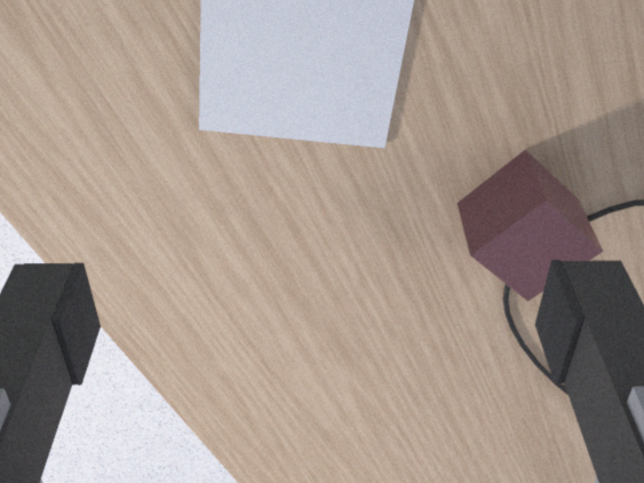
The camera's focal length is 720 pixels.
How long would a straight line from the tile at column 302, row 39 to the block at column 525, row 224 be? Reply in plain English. Straight-line distance, the tile at column 302, row 39 to the block at column 525, row 224: 5.7in.
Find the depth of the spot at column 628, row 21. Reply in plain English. The z-distance from the camera to the spot at column 628, row 21 is 13.8in.
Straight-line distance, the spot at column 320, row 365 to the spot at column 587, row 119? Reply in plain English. The actual distance between the spot at column 320, row 365 and the spot at column 587, row 119 is close to 9.4in.
